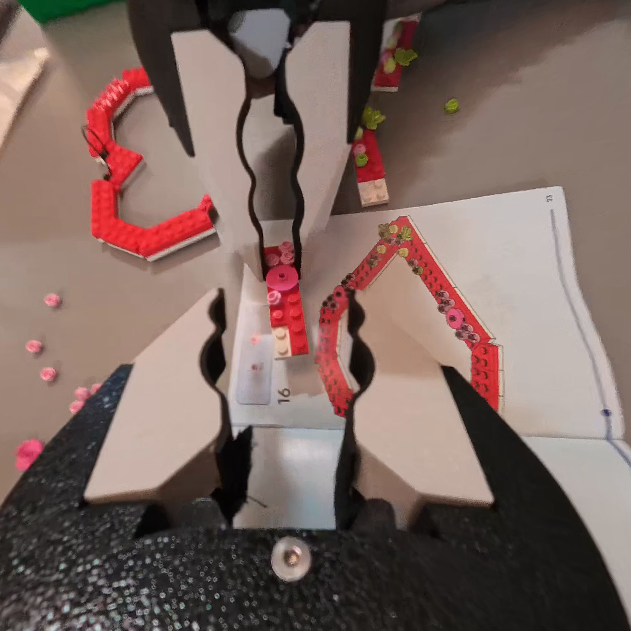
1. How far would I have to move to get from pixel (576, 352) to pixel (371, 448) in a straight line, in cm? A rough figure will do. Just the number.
14
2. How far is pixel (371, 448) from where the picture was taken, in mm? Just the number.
70
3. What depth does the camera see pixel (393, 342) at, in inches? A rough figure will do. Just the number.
4
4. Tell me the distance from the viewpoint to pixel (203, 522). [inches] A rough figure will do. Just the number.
2
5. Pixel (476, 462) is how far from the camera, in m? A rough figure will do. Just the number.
0.07
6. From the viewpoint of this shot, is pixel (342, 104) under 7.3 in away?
yes
